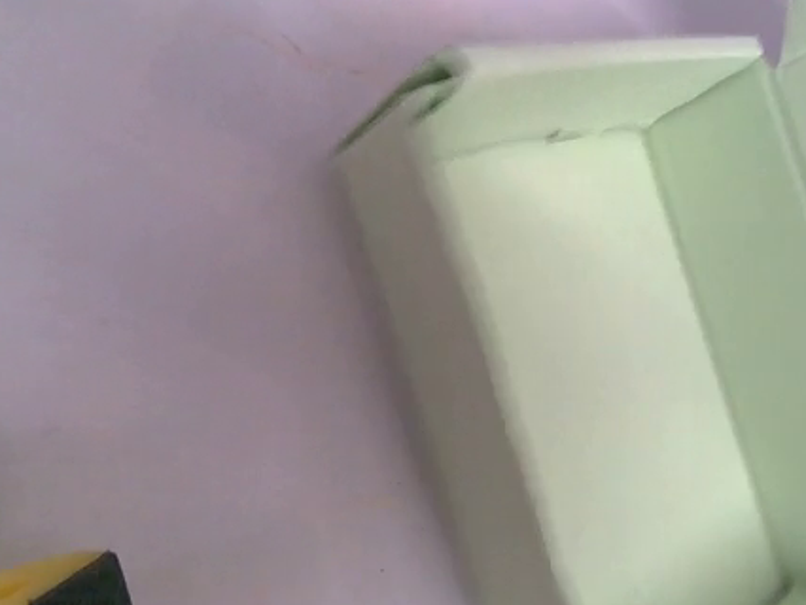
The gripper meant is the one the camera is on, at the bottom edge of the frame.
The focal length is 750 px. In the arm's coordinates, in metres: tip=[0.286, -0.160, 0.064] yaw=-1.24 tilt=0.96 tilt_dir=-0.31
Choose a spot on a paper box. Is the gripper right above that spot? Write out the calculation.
Paper box: pixel (740, 320)
Where the gripper would land: (307, 568)
Offset right in the picture ≈ 0.118 m
Offset up in the picture ≈ 0.060 m
Picture right, in the arm's axes = (cos(yaw), sin(yaw)) = (cos(-1.24), sin(-1.24)) = (0.325, -0.946)
Picture up, in the arm's axes = (-sin(yaw), cos(yaw)) = (0.946, 0.325)
Move = offset right × picture right + offset up × picture up = 0.118 × (0.325, -0.946) + 0.060 × (0.946, 0.325) = (0.095, -0.092) m
Target = tip + move = (0.286, -0.160) + (0.095, -0.092) = (0.381, -0.252) m
Distance to move = √(0.095² + (-0.092)²) = 0.132 m
Lined up (within 0.02 m)? 0.132 ≥ 0.02, so no
